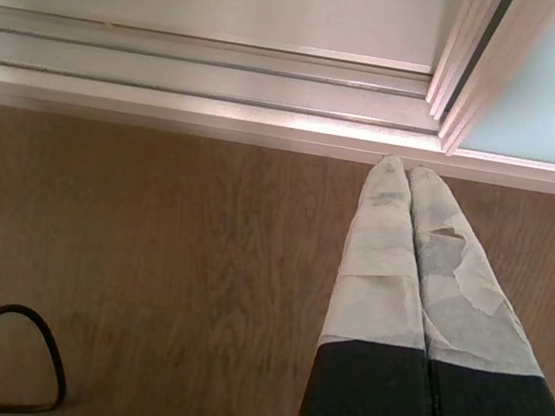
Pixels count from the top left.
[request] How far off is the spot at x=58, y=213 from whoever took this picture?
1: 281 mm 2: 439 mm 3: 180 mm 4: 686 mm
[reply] 4
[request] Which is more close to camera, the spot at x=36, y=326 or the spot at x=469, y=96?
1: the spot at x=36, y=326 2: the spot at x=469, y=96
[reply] 2
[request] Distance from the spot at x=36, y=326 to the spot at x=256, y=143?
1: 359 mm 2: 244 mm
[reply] 1
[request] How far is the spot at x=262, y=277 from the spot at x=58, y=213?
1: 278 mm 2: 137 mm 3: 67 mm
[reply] 1
